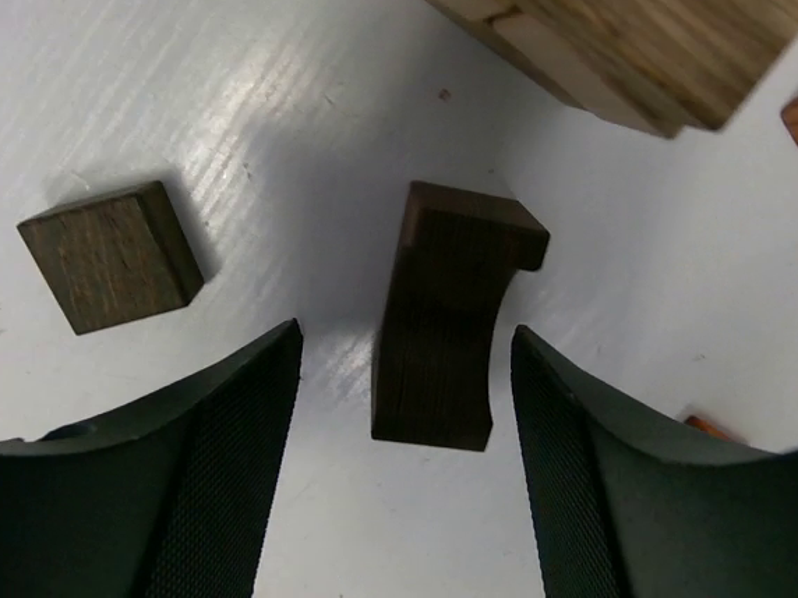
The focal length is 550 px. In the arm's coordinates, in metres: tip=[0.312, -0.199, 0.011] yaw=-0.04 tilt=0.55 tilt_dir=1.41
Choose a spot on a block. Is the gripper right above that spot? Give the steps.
Block: pixel (112, 253)
Where the gripper would land: (403, 331)
Error right in the picture ≈ -0.068 m
Error up in the picture ≈ 0.027 m
Picture right, in the arm's axes = (cos(yaw), sin(yaw)) = (cos(-0.04), sin(-0.04)) = (0.999, -0.040)
Picture up, in the arm's axes = (-sin(yaw), cos(yaw)) = (0.040, 0.999)
Move = error right × picture right + error up × picture up = -0.068 × (0.999, -0.040) + 0.027 × (0.040, 0.999) = (-0.067, 0.030) m
Goal = tip + move = (0.312, -0.199) + (-0.067, 0.030) = (0.245, -0.169) m
Length of the move = √((-0.067)² + 0.030²) = 0.073 m
Lined up (within 0.02 m)? 0.073 ≥ 0.02, so no
